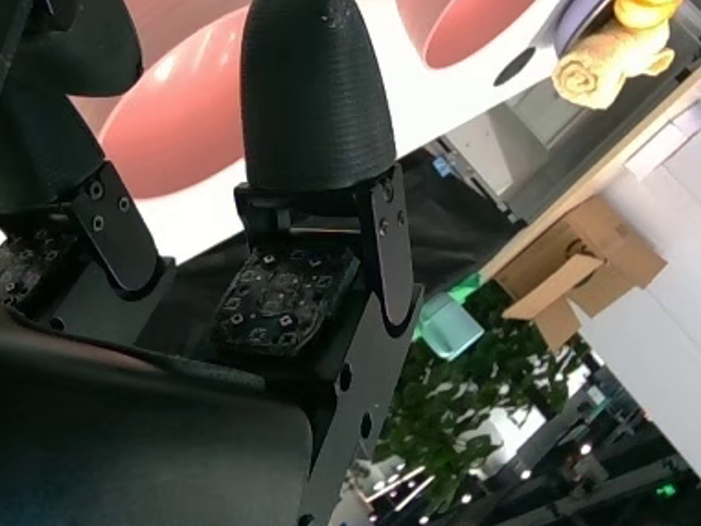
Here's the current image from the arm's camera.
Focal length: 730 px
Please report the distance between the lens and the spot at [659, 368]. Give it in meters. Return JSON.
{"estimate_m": 2.317}
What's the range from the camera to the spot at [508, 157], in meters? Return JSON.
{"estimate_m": 1.911}
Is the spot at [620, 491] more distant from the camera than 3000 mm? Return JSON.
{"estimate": true}
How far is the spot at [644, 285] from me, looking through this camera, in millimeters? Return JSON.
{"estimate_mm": 2127}
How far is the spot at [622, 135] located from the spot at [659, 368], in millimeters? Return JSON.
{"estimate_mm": 930}
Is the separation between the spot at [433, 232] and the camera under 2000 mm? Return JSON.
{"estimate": true}
